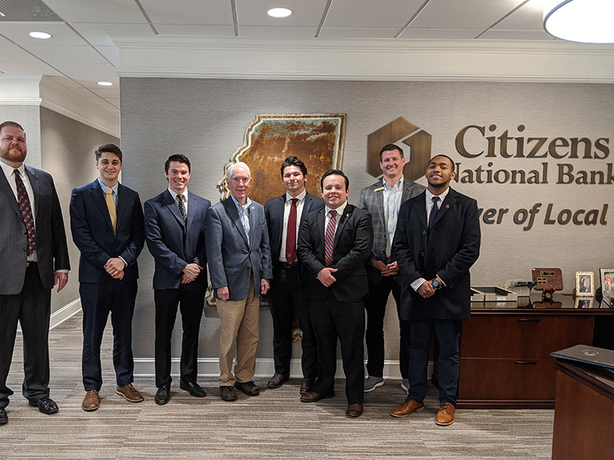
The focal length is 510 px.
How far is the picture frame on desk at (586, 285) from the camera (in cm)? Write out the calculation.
Edge pixels: (585, 271), (585, 297)
True span ≈ 19.3 cm
Span in the image = 297 - 271 = 26 px
Depth = focal length × true span / span in the image = 510 × 19.3 / 26 = 378.6 cm
